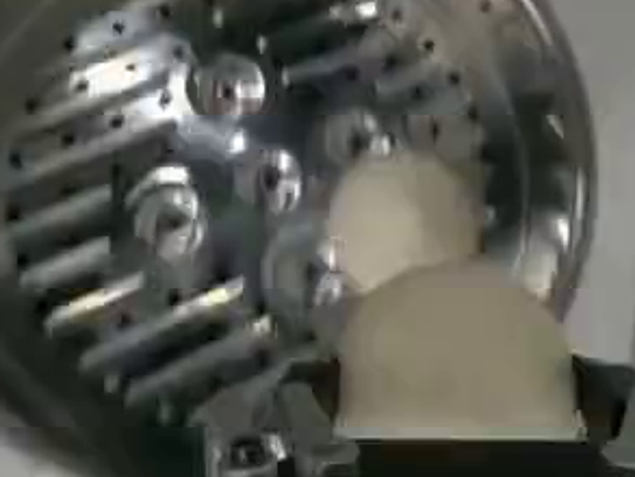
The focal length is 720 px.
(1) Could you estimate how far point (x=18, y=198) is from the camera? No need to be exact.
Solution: 36 cm
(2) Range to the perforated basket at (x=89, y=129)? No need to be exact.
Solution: 37 cm
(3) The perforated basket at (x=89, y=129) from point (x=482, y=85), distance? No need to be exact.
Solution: 20 cm
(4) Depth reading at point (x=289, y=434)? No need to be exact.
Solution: 14 cm
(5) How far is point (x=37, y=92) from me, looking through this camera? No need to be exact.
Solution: 37 cm
